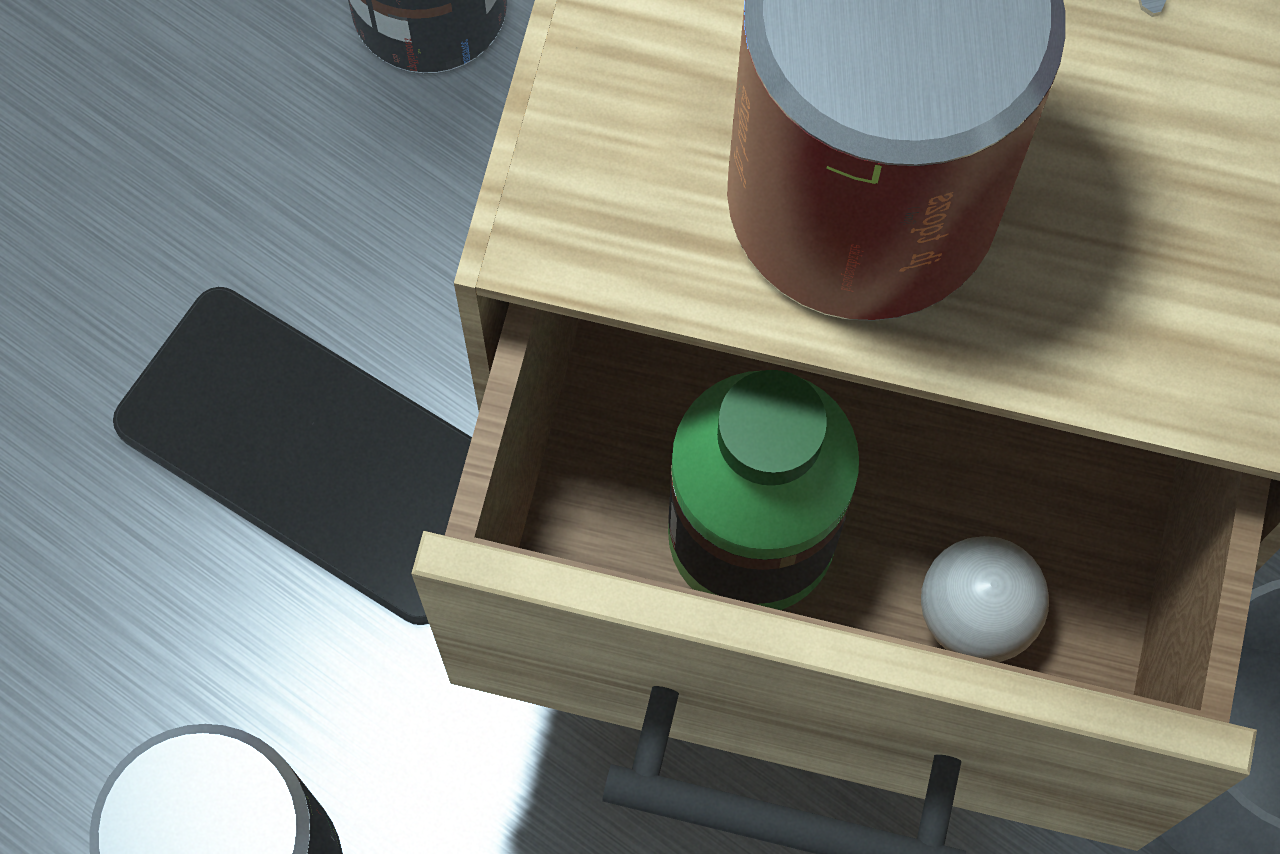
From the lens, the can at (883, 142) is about 0.539 meters away.
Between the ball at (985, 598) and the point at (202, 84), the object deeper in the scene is the point at (202, 84).
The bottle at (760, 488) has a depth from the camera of 0.679 meters.
